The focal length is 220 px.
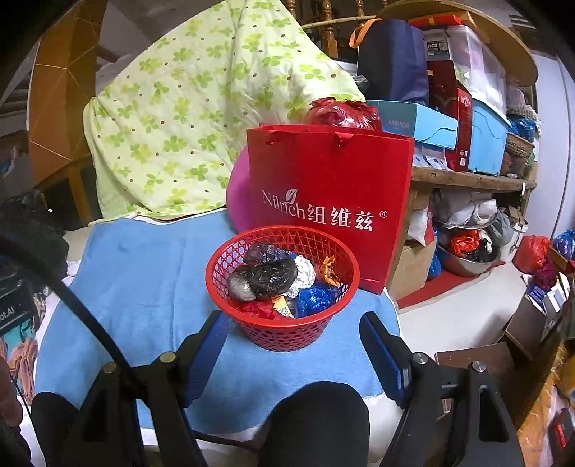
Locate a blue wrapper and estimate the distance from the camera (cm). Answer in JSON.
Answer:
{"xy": [316, 296], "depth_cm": 35.7}

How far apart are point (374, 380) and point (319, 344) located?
0.427ft

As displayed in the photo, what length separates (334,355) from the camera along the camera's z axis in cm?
36.2

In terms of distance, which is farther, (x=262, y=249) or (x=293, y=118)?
(x=293, y=118)

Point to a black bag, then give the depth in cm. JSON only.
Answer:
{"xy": [270, 275], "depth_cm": 32.8}

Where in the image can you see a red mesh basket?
(288, 332)

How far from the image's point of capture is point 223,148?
103.0 centimetres

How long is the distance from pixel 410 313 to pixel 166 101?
1.656 metres

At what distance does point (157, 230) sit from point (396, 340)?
942 mm

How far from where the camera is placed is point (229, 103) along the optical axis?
894 millimetres

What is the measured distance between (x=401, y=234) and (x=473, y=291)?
2.679 ft

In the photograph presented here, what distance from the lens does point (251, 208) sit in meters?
0.625

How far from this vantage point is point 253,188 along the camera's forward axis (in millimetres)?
516

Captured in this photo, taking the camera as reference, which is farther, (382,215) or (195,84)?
(195,84)

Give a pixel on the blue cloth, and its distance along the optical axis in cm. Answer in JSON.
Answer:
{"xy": [144, 273], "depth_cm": 55.8}

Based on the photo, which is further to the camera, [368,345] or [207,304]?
[207,304]

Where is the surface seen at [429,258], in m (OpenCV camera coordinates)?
(0.664, 0.031, 0.904)

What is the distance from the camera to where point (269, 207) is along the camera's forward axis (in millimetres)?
497

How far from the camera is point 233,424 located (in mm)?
270

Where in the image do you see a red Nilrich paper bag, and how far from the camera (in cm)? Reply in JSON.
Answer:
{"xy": [331, 201], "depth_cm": 38.4}

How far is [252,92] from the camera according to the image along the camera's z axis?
72.8 cm

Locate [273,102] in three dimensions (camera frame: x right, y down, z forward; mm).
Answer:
(-68, -573, 699)
